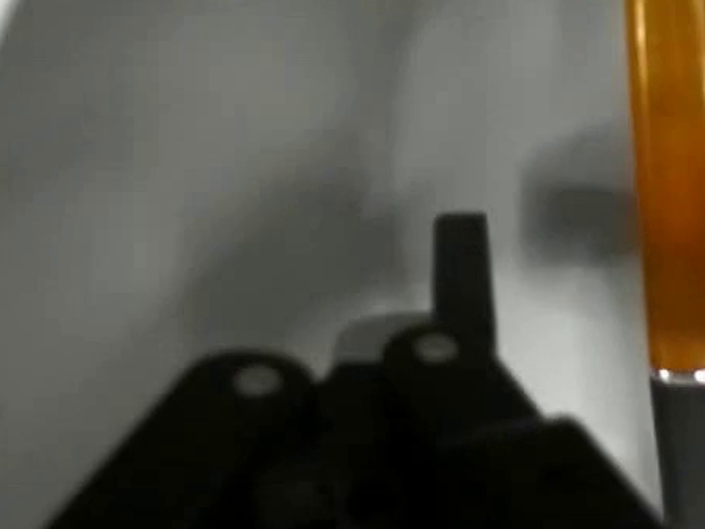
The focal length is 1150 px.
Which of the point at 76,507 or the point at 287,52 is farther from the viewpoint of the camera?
the point at 287,52

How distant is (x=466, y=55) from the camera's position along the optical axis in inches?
6.66

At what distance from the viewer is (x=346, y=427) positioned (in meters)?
0.121

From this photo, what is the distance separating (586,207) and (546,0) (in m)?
0.033

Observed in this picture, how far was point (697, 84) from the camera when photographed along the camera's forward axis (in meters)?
0.146

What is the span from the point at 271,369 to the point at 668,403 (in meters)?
0.070

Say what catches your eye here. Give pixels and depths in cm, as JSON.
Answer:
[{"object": "slim pen", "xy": [680, 156], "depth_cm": 15.0}]

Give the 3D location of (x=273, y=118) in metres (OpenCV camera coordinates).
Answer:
(-0.011, -0.020, 0.158)

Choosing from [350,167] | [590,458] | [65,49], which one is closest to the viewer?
[590,458]

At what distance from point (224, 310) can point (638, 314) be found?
0.066 m

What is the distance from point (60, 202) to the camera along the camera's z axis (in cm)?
13.2

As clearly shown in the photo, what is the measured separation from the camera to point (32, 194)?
0.418 ft

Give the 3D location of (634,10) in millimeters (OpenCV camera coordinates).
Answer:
(36, -33, 145)

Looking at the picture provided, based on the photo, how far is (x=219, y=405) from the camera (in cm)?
11.6

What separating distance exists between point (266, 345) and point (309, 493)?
0.174 ft

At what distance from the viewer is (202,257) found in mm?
158

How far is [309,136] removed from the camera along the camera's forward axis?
164 mm

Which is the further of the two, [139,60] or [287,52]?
[287,52]
